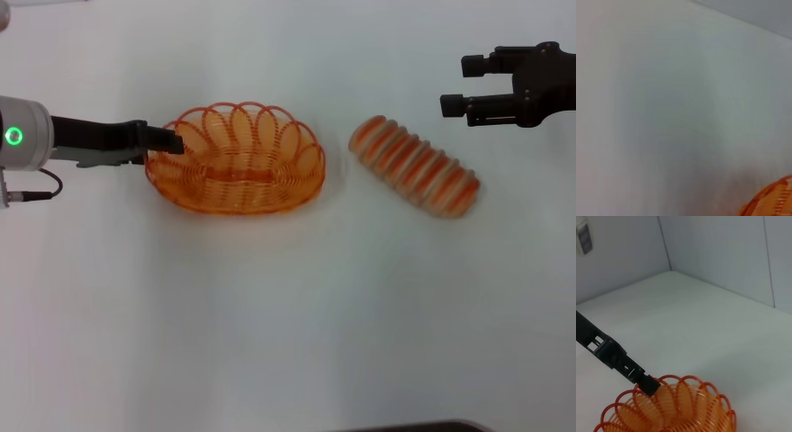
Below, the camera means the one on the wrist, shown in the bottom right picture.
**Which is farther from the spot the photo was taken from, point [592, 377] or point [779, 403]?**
Point [592, 377].

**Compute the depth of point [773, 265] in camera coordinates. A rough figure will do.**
605 millimetres.

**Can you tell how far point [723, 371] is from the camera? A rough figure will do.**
515 millimetres.

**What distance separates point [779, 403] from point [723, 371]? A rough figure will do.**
104 millimetres.

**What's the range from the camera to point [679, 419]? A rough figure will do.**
422 millimetres.

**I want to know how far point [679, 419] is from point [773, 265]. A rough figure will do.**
307 millimetres.

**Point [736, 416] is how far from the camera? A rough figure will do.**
430 millimetres.

